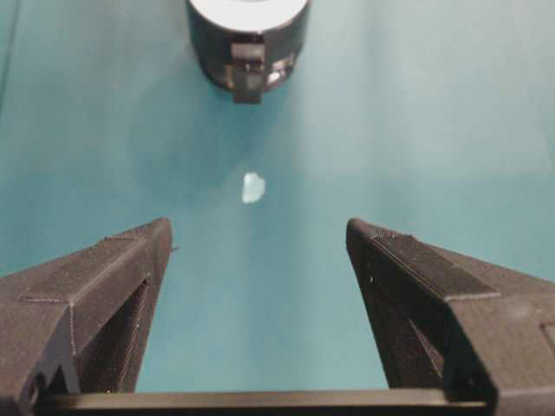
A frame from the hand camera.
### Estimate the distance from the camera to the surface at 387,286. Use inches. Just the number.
5.2

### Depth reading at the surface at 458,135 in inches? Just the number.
13.2

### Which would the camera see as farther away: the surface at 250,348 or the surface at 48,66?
surface at 48,66

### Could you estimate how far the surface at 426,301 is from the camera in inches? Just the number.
4.2

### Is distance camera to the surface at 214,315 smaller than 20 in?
Yes.

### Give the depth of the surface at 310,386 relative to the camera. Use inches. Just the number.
11.1

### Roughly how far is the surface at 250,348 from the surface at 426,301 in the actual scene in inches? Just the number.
7.6

